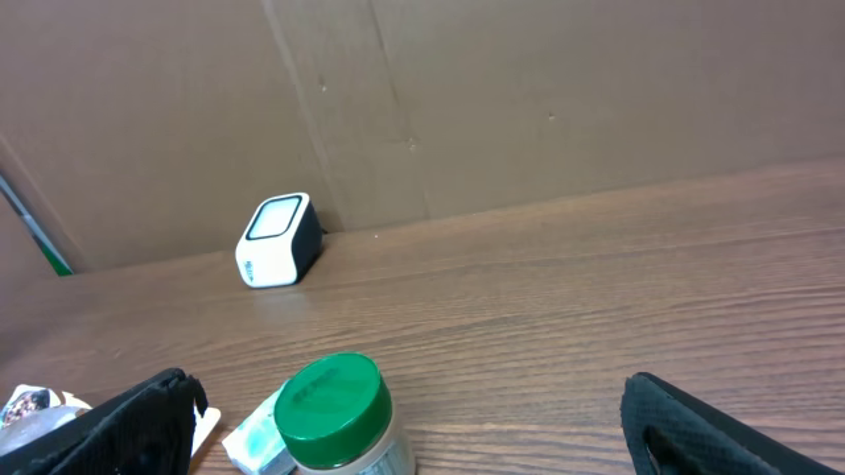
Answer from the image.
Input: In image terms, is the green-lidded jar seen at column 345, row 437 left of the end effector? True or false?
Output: true
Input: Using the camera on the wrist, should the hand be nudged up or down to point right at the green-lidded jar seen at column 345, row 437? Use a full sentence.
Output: In this camera frame, the fingers aim at the green-lidded jar seen at column 345, row 437 once they move down.
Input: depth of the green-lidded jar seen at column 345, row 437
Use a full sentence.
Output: In this image, the depth of the green-lidded jar seen at column 345, row 437 is roughly 22.3 cm.
